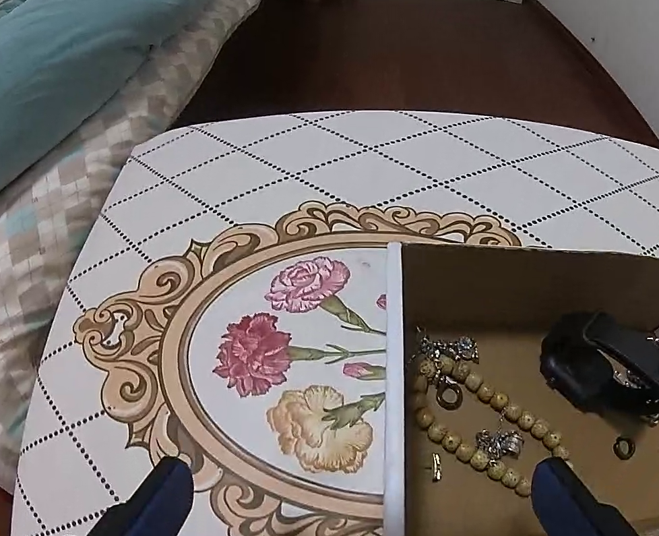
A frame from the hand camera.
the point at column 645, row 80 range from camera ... 89.6 centimeters.
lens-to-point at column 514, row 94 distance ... 114.1 centimeters.
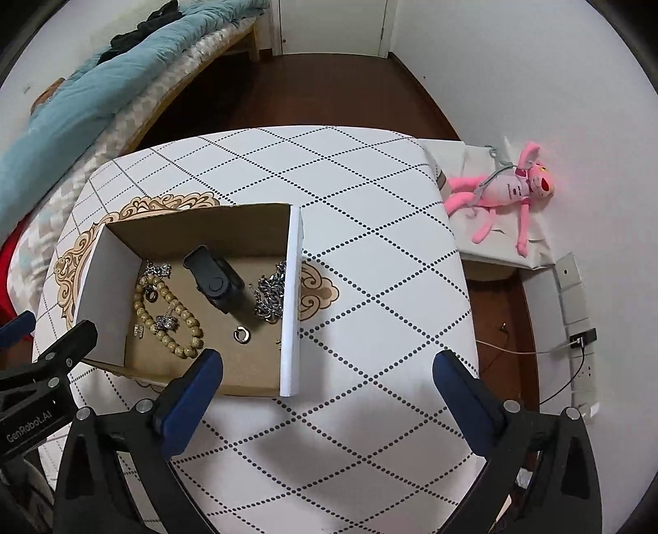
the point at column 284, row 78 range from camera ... 120.5 centimeters.
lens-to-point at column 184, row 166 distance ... 27.2 centimeters.
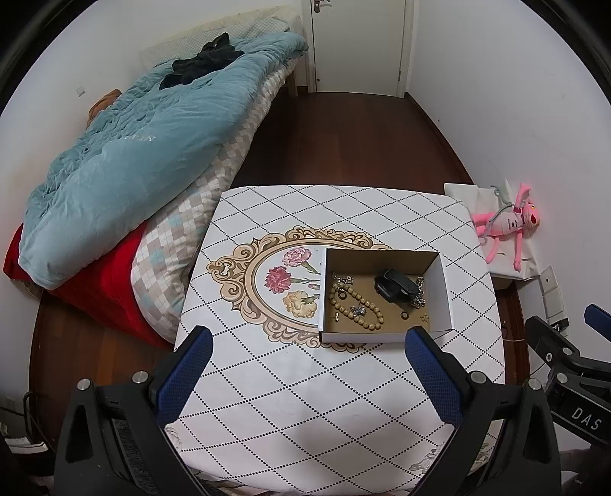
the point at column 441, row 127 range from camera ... 126.0 centimeters.
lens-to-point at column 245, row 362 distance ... 31.5 centimeters.
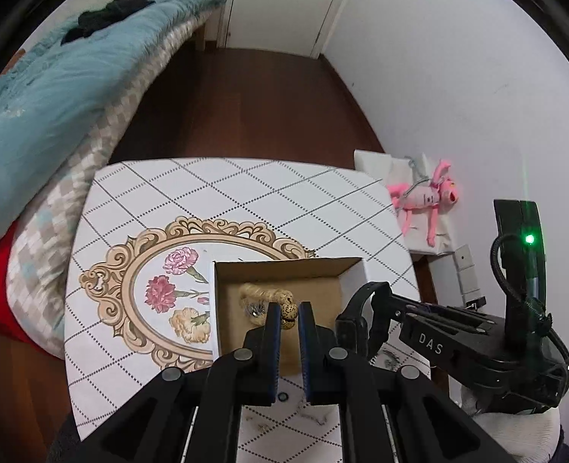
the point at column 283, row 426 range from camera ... 21.7 centimeters.
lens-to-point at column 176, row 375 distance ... 6.1 centimeters.
